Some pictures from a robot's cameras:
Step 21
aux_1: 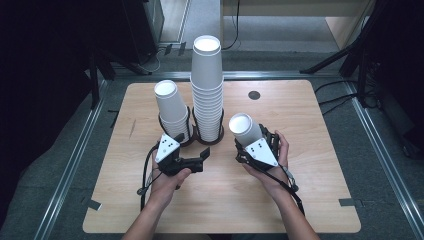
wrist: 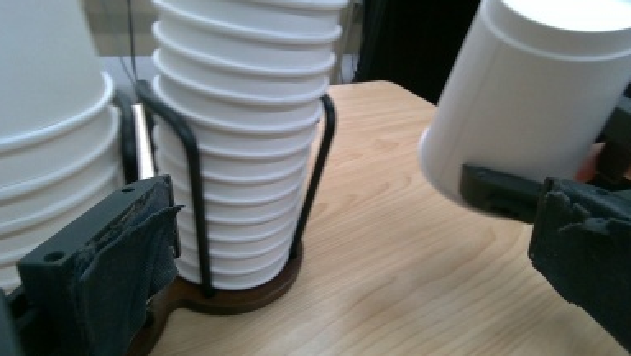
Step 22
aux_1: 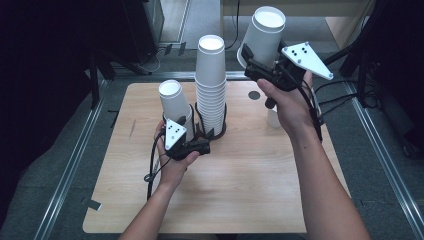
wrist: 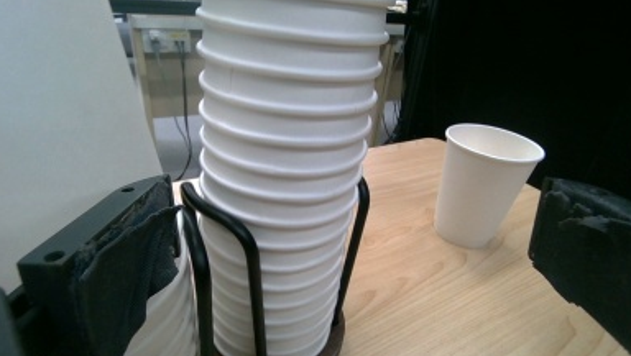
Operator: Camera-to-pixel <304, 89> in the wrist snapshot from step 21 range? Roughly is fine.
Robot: Pixel <304, 89> in the wrist snapshot from step 21 sits about 16 centimeters away.
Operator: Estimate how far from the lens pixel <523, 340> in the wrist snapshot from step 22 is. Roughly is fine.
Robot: The depth is 27 centimeters.
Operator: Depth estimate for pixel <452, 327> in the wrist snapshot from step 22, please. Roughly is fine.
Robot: The depth is 28 centimeters.
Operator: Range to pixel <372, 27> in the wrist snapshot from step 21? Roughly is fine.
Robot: Maybe 152 centimeters.
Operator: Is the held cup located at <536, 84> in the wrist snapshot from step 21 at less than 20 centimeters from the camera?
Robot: Yes
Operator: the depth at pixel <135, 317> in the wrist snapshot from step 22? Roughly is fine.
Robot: The camera is 7 centimeters from pixel <135, 317> in the wrist snapshot from step 22.
